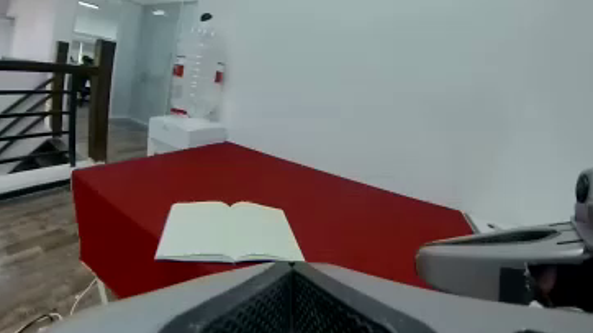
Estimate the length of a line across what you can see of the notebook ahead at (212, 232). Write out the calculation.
True size ≈ 29.9 cm
Edges: (162, 232), (294, 232)
Size in the image = 294 - 162 = 132 px
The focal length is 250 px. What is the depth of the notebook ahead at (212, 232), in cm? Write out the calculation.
Depth = focal length * true size / size in the image = 250 * 29.9 / 132 = 56.6 cm
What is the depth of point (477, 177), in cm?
88.4
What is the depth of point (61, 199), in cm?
159.8
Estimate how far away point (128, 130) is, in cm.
412.7
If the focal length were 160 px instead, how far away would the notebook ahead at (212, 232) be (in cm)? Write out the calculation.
Depth = focal length * true size / size in the image = 160 * 29.9 / 132 = 36.2 cm
